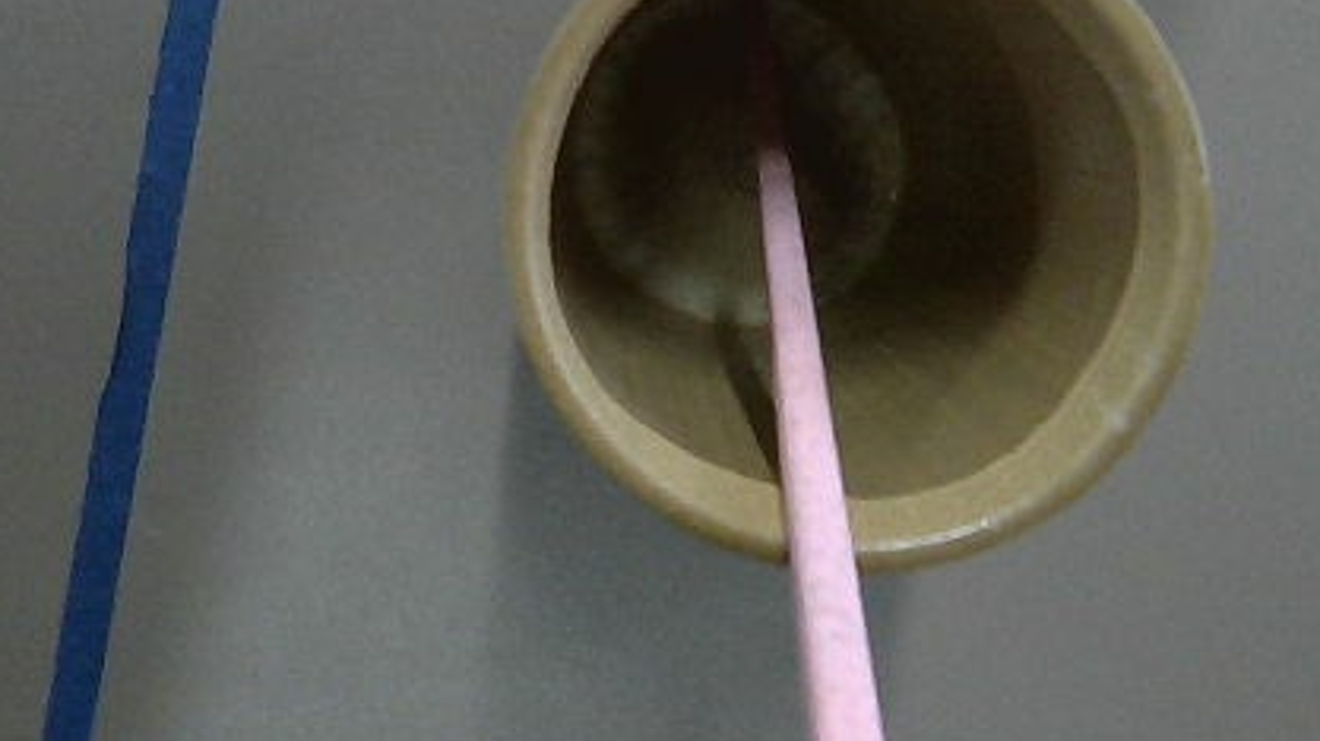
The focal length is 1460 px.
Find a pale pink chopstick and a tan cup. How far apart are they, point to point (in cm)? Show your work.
Pale pink chopstick: at (799, 334), depth ≈ 19.5 cm
Tan cup: at (527, 239), depth ≈ 17.2 cm
Difference in the image plane ≈ 3.8 cm
Depth difference = 19.5 - 17.2 = 2.3 cm
Straight-line distance = √(difference in the image plane² + depth difference²) = √(3.8² + 2.3²) = 4.4 cm
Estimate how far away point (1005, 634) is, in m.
0.308
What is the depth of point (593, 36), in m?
0.171
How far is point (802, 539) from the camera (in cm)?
16.4
